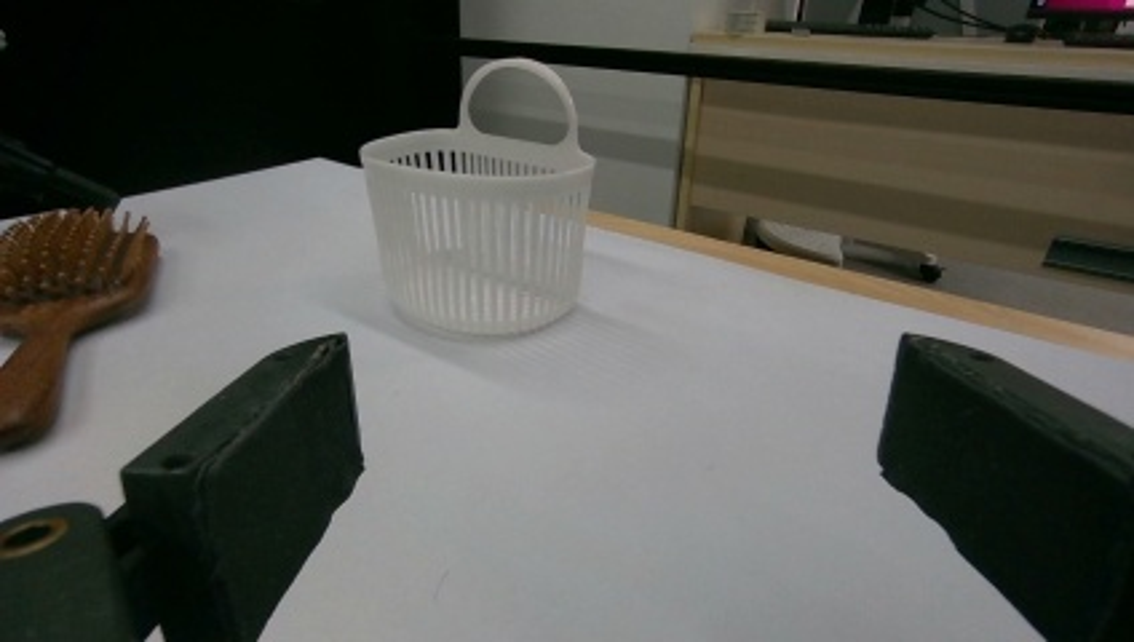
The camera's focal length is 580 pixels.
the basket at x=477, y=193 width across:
12.3 centimeters
